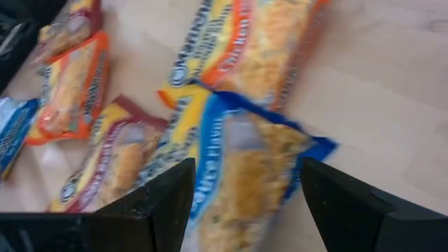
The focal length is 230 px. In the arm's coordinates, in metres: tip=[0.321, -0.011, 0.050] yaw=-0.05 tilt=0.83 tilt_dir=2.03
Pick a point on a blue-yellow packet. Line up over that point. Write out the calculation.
Blue-yellow packet: pixel (245, 168)
Going straight down, the gripper lands at: (260, 170)
Error right in the picture ~ -0.008 m
Error up in the picture ~ 0.002 m
Picture right, in the arm's axes = (cos(yaw), sin(yaw)) = (cos(-0.05), sin(-0.05)) = (0.999, -0.050)
Picture up, in the arm's axes = (-sin(yaw), cos(yaw)) = (0.050, 0.999)
Move = error right * picture right + error up * picture up = -0.008 * (0.999, -0.050) + 0.002 * (0.050, 0.999) = (-0.008, 0.002) m
Goal = tip + move = (0.321, -0.011) + (-0.008, 0.002) = (0.313, -0.009) m
Length of the move = sqrt((-0.008)**2 + 0.002**2) = 0.008 m
Lined up already (within 0.02 m)? 0.008 < 0.02, so yes
